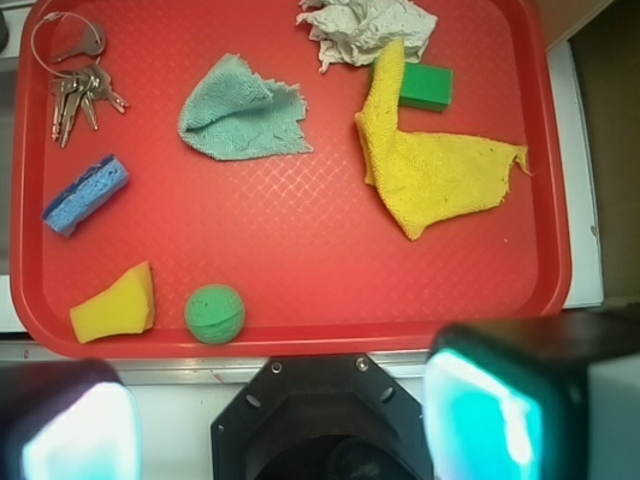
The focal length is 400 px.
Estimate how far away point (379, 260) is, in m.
0.292
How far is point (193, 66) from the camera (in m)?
0.304
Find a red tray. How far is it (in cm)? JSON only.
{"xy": [283, 273], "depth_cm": 29.0}
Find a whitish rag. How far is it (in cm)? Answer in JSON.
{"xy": [362, 19], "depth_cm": 28.4}
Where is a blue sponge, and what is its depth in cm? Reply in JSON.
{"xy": [84, 193], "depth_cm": 27.5}
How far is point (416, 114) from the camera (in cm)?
30.1
